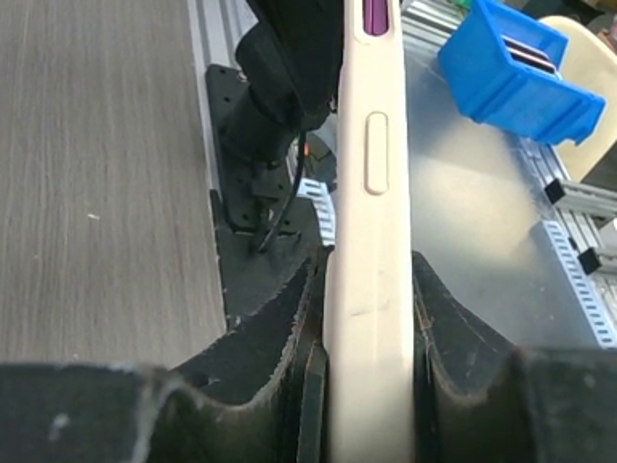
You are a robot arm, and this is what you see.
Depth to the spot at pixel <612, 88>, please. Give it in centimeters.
Estimated at 141.0 cm.
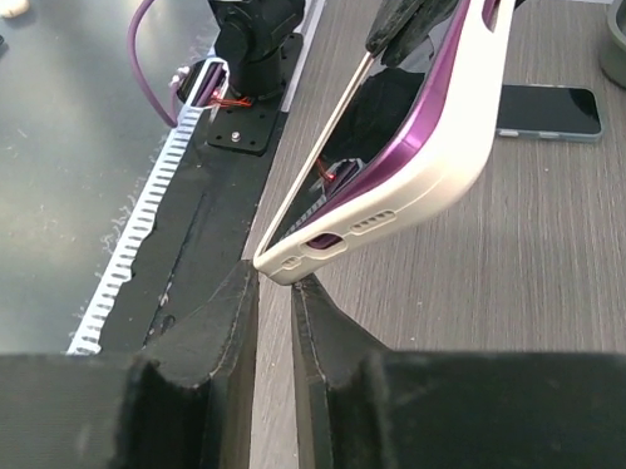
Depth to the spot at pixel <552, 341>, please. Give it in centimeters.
Estimated at 43.6 cm.
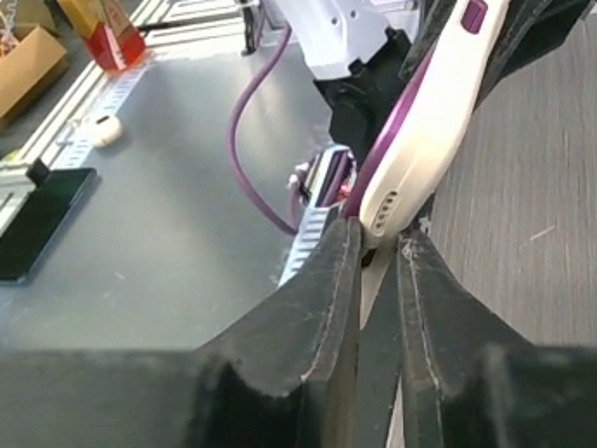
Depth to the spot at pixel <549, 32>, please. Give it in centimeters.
Estimated at 25.0 cm.
